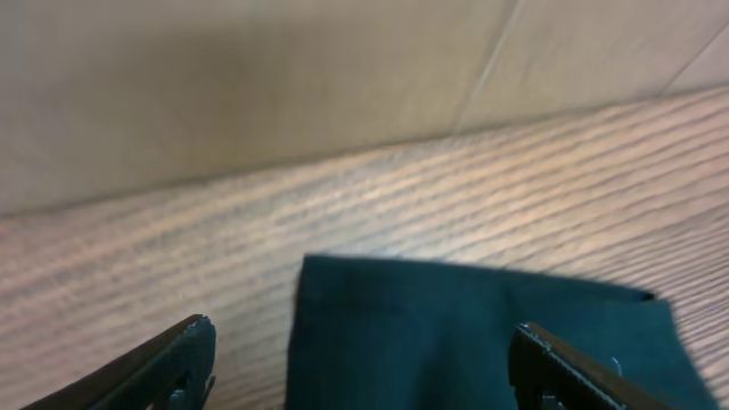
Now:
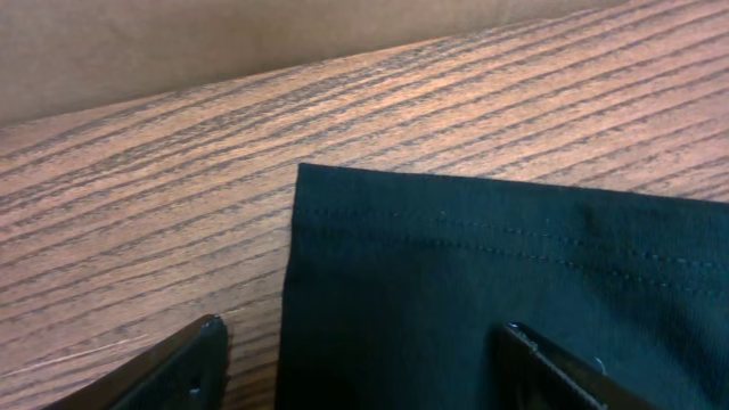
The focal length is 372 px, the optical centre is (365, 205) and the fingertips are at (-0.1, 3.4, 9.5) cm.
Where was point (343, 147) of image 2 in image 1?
[334, 233]
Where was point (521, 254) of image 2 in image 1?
[462, 319]
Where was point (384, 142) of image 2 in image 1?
[365, 230]
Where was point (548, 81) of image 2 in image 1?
[487, 183]
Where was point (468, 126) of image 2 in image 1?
[428, 218]
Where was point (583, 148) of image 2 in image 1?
[512, 237]
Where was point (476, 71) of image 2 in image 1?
[434, 174]
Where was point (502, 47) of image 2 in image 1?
[454, 156]
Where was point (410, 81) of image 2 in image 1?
[385, 181]
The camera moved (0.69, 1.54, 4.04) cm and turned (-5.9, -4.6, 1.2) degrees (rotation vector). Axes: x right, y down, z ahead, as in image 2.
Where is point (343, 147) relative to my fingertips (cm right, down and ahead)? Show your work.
Same point in image 1: (334, 233)
Lens distortion: small
Without the rotation = (334, 233) rotated by (5.9, 4.6, -1.2) degrees = (364, 195)
Shift in y = 195 - 147 = 48 px
Pixels from centre = 195 - 205 = -10 px
Depth = (focal length × move down - pixels from centre × move ahead) / shift = (372 × 1.54 - (-10) × 4.04) / 48 = (572.88 - (-40.4)) / 48 = 613.28 / 48 = 12.8 cm
Right of the camera = (x - centre x) × depth / focal length = (343 - 365) × 12.8 / 372 = -0.8 cm
Down from the camera = (y - centre y) × depth / focal length = (147 - 205) × 12.8 / 372 = -2.0 cm
From the fingertips = (right, down, depth) - fingertips = (-0.8, -2.0, 12.8) - (-0.1, 3.4, 9.5) = (-0.7, -5.4, 3.3) cm
Would closing now pinch that exact spot? no
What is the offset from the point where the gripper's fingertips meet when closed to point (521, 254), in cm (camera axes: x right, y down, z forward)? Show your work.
Same point in image 1: (462, 319)
Lens distortion: small
Without the rotation = (462, 319) rotated by (5.9, 4.6, -1.2) degrees = (494, 278)
Shift in x = 494 - 521 = -27 px
Pixels from centre = 494 - 365 = 129 px
Depth = (focal length × move right - pixels from centre × move ahead) / shift = (372 × 0.69 - 129 × 4.04) / (-27) = (256.68 - 521.16) / (-27) = -264.48 / (-27) = 9.8 cm
Right of the camera = (x - centre x) × depth / focal length = (521 - 365) × 9.8 / 372 = 4.1 cm
Down from the camera = (y - centre y) × depth / focal length = (254 - 205) × 9.8 / 372 = 1.3 cm
From the fingertips = (right, down, depth) - fingertips = (4.1, 1.3, 9.8) - (-0.1, 3.4, 9.5) = (4.2, -2.1, 0.3) cm
Would closing now pinch that exact spot? maybe
